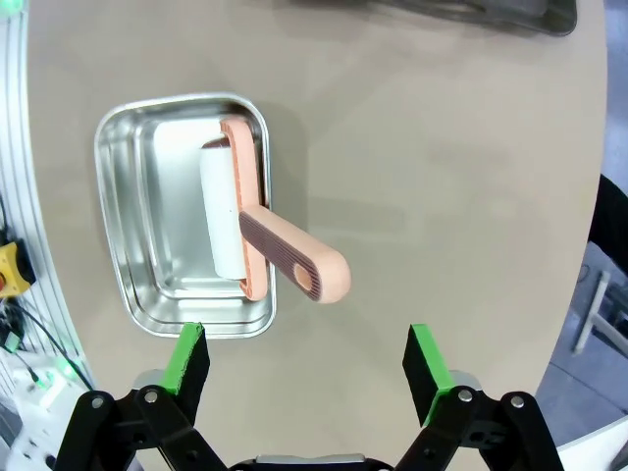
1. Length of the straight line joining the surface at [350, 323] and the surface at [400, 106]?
0.21 metres.
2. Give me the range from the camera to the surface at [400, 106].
0.27 metres.
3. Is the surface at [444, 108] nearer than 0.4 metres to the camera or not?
Yes.
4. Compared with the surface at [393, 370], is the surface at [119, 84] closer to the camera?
Yes.
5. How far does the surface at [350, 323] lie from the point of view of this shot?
0.34 metres.
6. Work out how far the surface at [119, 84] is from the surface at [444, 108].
0.28 metres.
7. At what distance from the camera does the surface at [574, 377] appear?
1.50 metres.
